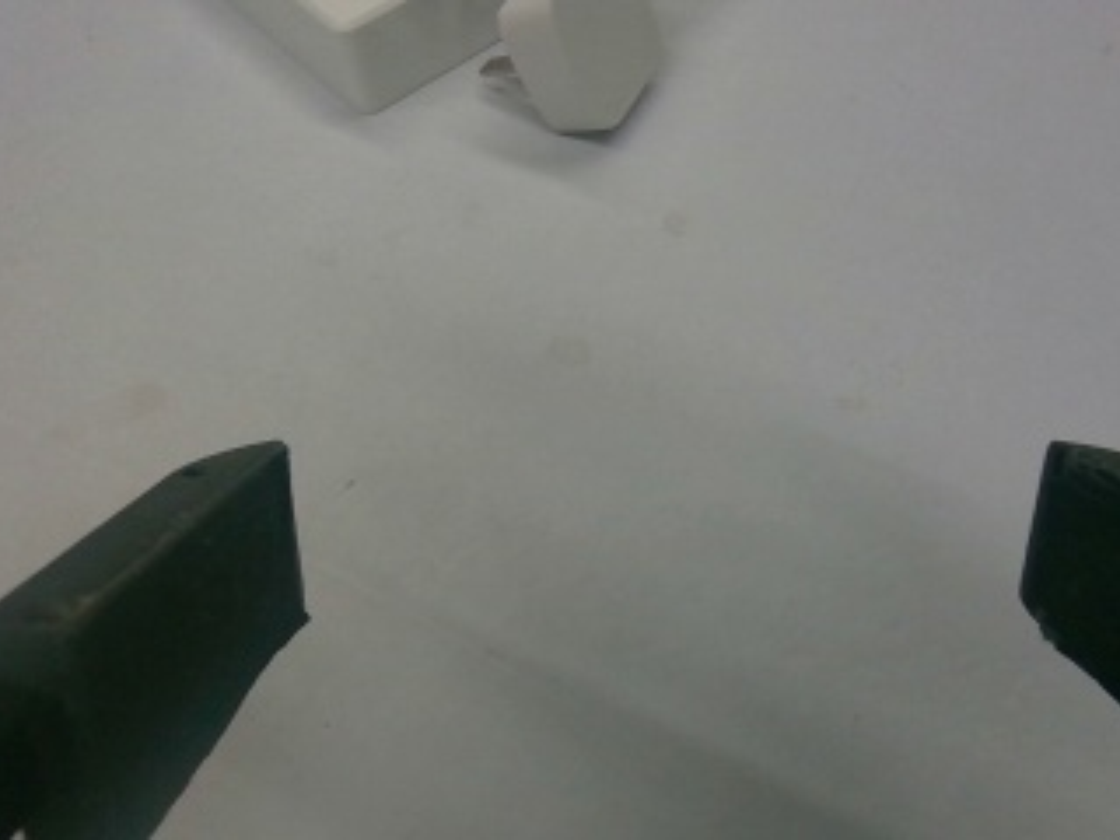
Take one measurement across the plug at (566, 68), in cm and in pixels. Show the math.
Physical size ≈ 4.3 cm
Edges: (488, 68), (656, 68)
Size in the image = 656 − 488 = 168 px
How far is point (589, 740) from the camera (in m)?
0.126
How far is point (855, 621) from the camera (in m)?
0.135
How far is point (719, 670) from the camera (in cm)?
13.1
